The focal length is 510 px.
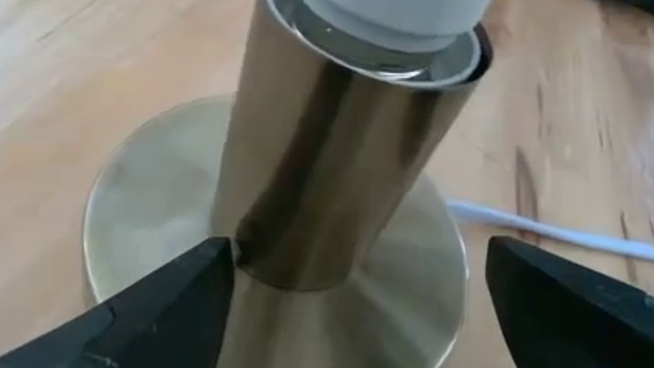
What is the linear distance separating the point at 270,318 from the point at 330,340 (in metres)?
0.01

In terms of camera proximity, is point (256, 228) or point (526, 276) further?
point (256, 228)

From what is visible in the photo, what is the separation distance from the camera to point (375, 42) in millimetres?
81

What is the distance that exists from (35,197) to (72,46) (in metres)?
0.07

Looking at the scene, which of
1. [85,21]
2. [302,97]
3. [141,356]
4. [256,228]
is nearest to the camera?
[141,356]

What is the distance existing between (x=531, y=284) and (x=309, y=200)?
44 millimetres

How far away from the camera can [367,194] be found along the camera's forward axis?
102 mm

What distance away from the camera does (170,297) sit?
3.01 inches

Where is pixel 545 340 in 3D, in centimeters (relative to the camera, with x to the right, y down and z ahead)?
(3.6, 2.6, 8.5)

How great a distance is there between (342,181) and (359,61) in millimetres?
24

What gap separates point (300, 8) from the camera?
0.278 feet

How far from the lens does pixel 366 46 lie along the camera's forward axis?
3.24 inches

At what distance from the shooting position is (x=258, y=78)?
0.09 m

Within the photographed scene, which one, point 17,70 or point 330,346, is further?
point 17,70

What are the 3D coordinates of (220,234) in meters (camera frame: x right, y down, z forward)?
(-0.026, 0.012, 0.124)

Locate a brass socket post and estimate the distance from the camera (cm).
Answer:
(339, 158), 9.3 cm

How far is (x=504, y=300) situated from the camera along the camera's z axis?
9.8cm

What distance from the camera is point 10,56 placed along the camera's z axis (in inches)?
6.90
